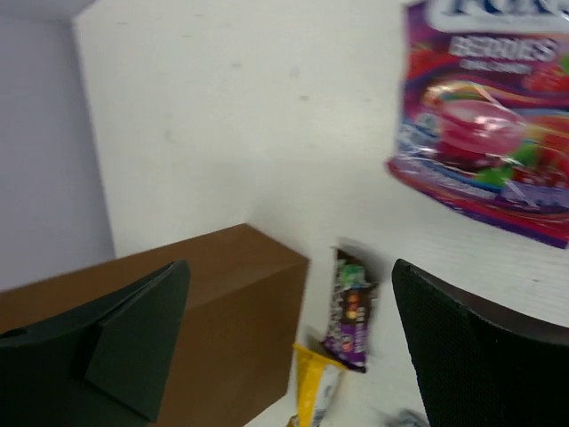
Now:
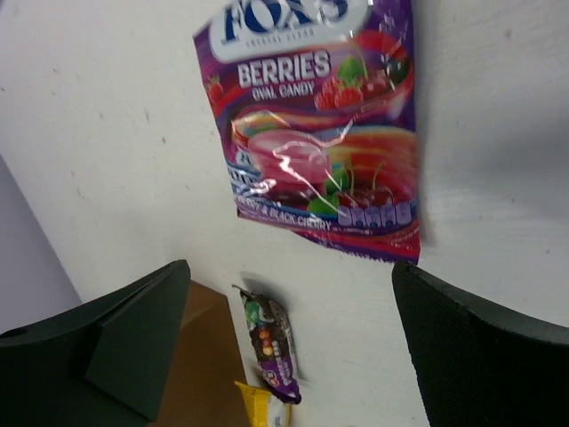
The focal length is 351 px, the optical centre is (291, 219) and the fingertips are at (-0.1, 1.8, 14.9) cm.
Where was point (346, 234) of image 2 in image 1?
[502, 207]
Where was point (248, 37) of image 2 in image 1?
[478, 14]
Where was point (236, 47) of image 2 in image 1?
[460, 20]
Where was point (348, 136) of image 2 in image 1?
[549, 118]
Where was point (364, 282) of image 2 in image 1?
[493, 260]
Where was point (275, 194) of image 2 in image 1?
[445, 158]
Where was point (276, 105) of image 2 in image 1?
[484, 78]
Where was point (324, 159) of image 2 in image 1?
[519, 134]
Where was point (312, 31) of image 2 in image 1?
[548, 21]
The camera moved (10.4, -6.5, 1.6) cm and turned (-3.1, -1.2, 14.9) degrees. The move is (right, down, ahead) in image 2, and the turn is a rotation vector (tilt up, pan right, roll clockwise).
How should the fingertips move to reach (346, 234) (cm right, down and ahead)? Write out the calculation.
Match in image 1: (502, 207)
Lens distortion: small
With the camera's turn undone = (502, 207) rotated by (3.1, 1.2, -14.9) degrees = (501, 132)
Parallax in x = 501 - 346 = 155 px
Pixels from centre = 501 - 291 = 210 px
Depth = (focal length * move right - pixels from centre * move ahead) / parallax = (351 * 10.4 - 210 * 1.6) / 155 = (3650.4 - 336) / 155 = 3314.4 / 155 = 21.4 cm
Right of the camera = (x - centre x) * depth / focal length = (346 - 291) * 21.4 / 351 = 3.4 cm
Down from the camera = (y - centre y) * depth / focal length = (234 - 219) * 21.4 / 351 = 0.9 cm
From the fingertips = (right, down, depth) - fingertips = (3.4, 0.9, 21.4) - (-0.1, 1.8, 14.9) = (3.5, -0.9, 6.5) cm
Is that point where the fingertips would close? no
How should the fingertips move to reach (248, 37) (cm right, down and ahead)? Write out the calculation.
Match in image 1: (478, 14)
Lens distortion: small
With the camera's turn undone = (478, 14) rotated by (3.1, 1.2, -14.9) degrees = (430, -59)
Parallax in x = 430 - 248 = 182 px
Pixels from centre = 430 - 291 = 139 px
Depth = (focal length * move right - pixels from centre * move ahead) / parallax = (351 * 10.4 - 139 * 1.6) / 182 = (3650.4 - 222.4) / 182 = 3428 / 182 = 18.8 cm
Right of the camera = (x - centre x) * depth / focal length = (248 - 291) * 18.8 / 351 = -2.3 cm
Down from the camera = (y - centre y) * depth / focal length = (37 - 219) * 18.8 / 351 = -9.7 cm
From the fingertips = (right, down, depth) - fingertips = (-2.3, -9.7, 18.8) - (-0.1, 1.8, 14.9) = (-2.2, -11.5, 3.9) cm
Is that point where the fingertips would close? no
